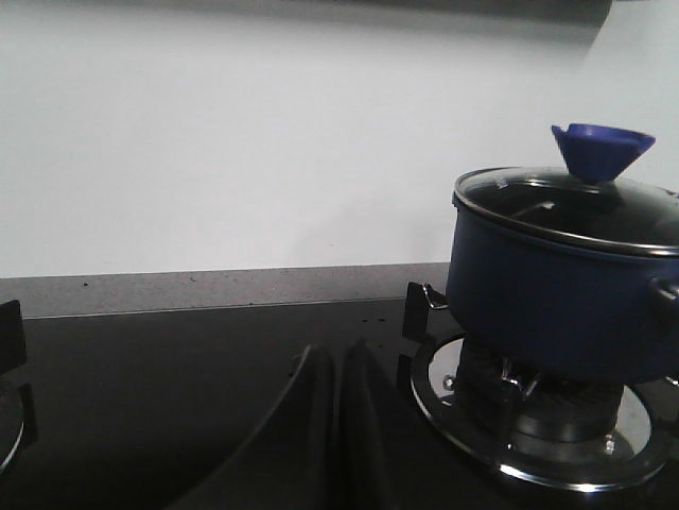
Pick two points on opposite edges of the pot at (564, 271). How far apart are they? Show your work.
True size ≈ 14.0 cm
Edge pixels: (562, 131), (562, 376)
Apparent size = 376 - 131 = 245 px
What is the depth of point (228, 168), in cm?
53.6
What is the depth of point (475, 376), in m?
0.36
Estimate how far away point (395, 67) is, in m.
0.55
